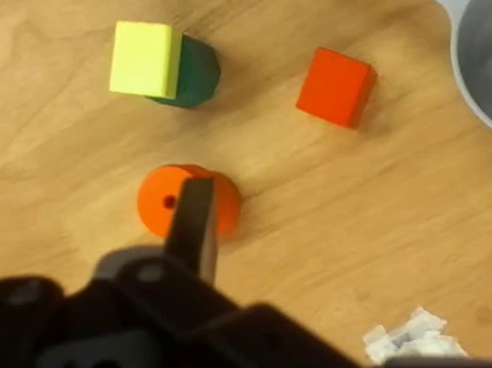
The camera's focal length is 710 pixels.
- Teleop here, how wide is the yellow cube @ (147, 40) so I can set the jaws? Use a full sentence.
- The real width of the yellow cube @ (147, 40) is roughly 31 mm.
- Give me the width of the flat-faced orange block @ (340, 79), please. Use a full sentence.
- The true width of the flat-faced orange block @ (340, 79) is 31 mm.
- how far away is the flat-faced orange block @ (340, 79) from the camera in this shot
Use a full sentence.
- The camera sees the flat-faced orange block @ (340, 79) at a depth of 341 mm.
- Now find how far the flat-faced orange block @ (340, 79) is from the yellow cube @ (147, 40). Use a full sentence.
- Measured point to point, the yellow cube @ (147, 40) and the flat-faced orange block @ (340, 79) are 93 mm apart.
